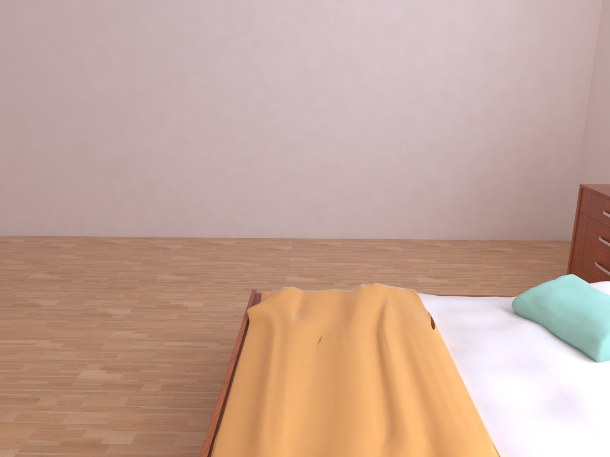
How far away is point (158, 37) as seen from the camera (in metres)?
3.74

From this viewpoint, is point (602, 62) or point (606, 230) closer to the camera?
point (606, 230)

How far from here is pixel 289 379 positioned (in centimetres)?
161

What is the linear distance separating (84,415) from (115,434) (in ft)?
0.63

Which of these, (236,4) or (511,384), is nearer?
(511,384)

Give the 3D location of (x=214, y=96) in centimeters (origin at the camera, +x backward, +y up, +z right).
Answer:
(-385, 96, -66)

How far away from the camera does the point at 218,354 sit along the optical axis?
2403mm

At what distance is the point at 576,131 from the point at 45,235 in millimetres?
4121

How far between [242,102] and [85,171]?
132 centimetres

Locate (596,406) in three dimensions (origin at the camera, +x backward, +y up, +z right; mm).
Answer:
(-1490, -501, 822)

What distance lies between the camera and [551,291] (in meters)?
2.02

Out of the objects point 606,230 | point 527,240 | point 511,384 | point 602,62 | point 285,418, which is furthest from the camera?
point 527,240

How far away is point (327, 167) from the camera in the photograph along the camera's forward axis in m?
3.97

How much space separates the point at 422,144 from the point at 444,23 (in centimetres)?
85

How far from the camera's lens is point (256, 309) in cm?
210

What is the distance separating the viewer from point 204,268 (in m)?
3.48

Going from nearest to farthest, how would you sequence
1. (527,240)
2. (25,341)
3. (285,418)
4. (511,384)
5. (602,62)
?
(285,418)
(511,384)
(25,341)
(602,62)
(527,240)

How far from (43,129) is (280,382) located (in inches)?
128

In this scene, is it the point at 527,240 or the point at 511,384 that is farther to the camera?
the point at 527,240

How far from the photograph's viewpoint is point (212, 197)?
13.3ft

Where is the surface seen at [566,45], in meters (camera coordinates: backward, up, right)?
(-3.69, 1.28, 1.82)

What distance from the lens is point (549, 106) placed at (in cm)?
381

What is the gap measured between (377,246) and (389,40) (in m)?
1.47
